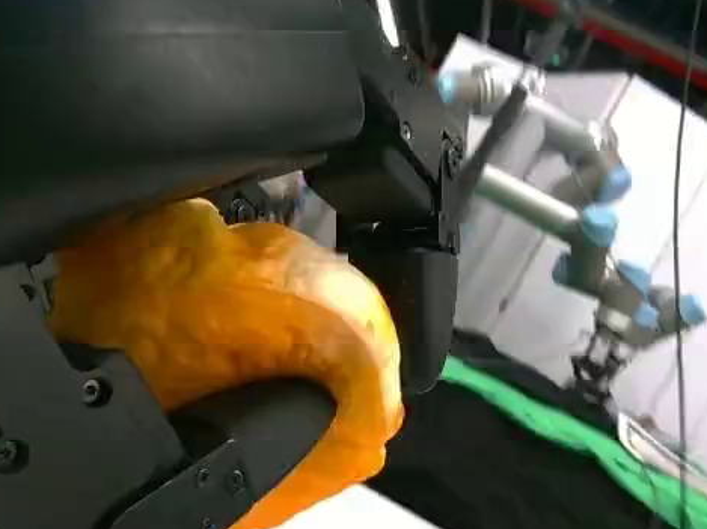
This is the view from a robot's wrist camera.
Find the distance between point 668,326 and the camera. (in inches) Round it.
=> around 51 in
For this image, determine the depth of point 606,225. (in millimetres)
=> around 1228 mm
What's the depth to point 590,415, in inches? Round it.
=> around 46 in
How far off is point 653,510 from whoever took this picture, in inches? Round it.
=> around 30 in
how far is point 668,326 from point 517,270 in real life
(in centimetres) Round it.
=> around 70 cm
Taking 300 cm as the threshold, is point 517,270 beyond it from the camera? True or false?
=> false
